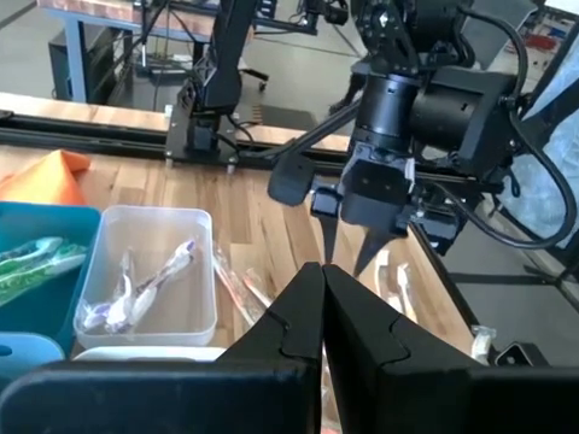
camera-to-pixel (211, 159) distance	68.4 centimetres
measured distance pixel (273, 241) to pixel (493, 130)	34.5 centimetres
farther object (pixel (273, 241) | pixel (200, 247))	Pixel (273, 241)
dist pixel (486, 342) to pixel (291, 134)	55.0 centimetres
pixel (493, 130) camera range	30.3 centimetres
